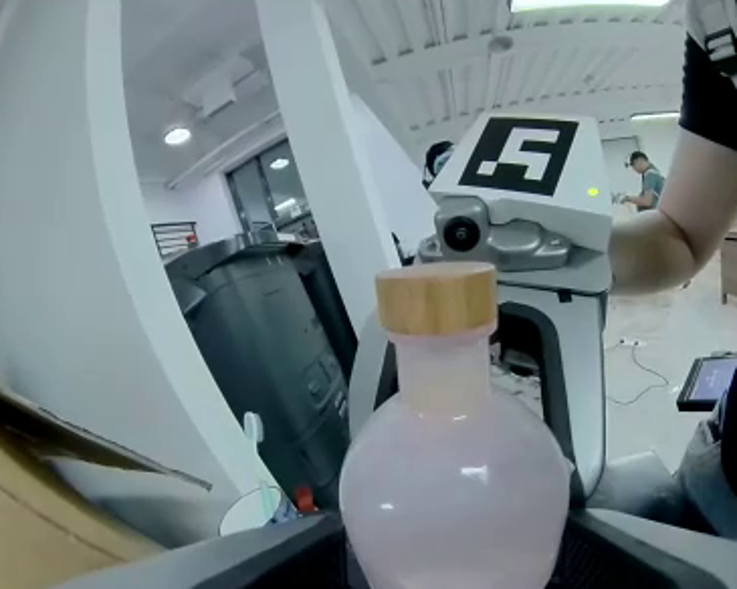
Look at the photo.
From where the picture was taken, pixel (544,305) is about 11.9 cm away.
In this image, the depth of pixel (241,343) is roughly 84.3 cm.
Pixel (616,362) has a depth from the camera of 167.7 cm.
The vector from pixel (213,158) to pixel (578,130) has a length of 857.7 cm.
Between pixel (213,158) and pixel (483,378), the one lying at greater depth is pixel (213,158).
